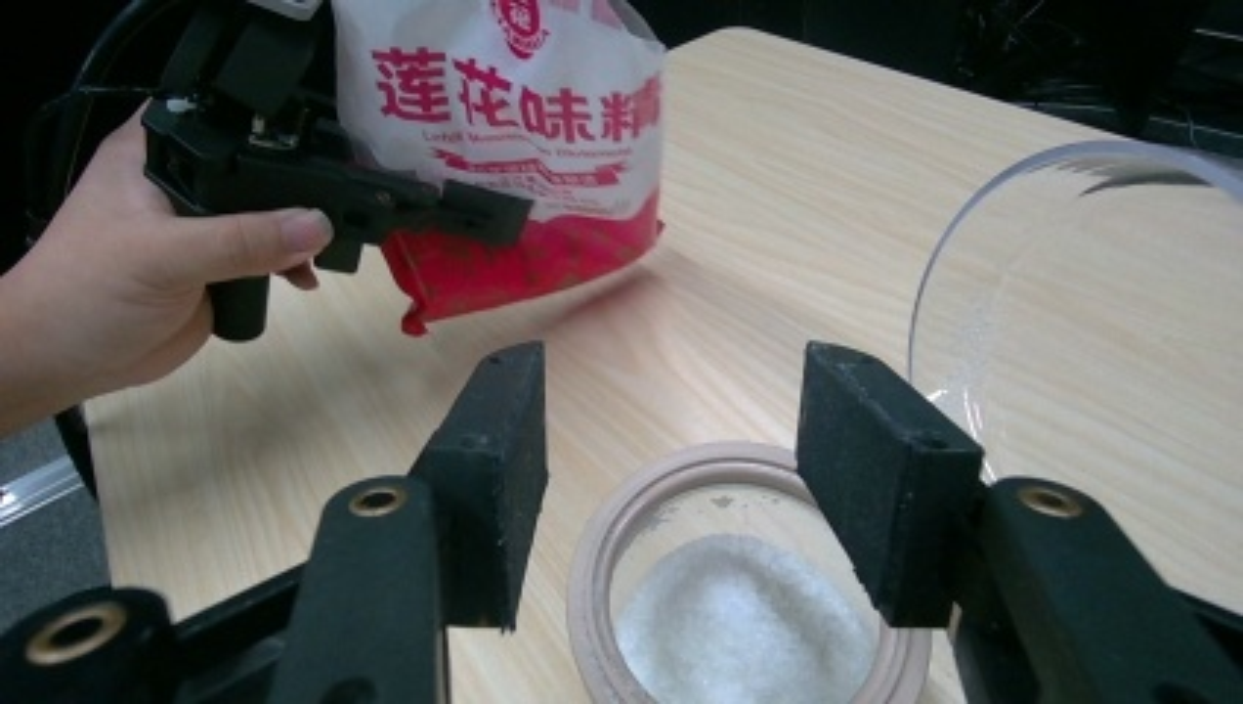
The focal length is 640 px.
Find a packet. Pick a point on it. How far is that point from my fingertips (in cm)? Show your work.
Where the fingertips would meet: at (670, 400), depth ≈ 11.2 cm
Packet: at (499, 92), depth ≈ 23.7 cm
Forward = object depth - fingertip depth = 23.7 - 11.2 = 12.5 cm
Right of the fingertips ≈ -5.3 cm
Down from the fingertips ≈ -10.6 cm
Distance = sqrt(forward^2 + right^2 + down^2) = sqrt(12.5^2 + (-5.3)^2 + (-10.6)^2) = 17.2 cm
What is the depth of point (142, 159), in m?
0.229
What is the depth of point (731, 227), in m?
0.388
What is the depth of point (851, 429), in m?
0.085
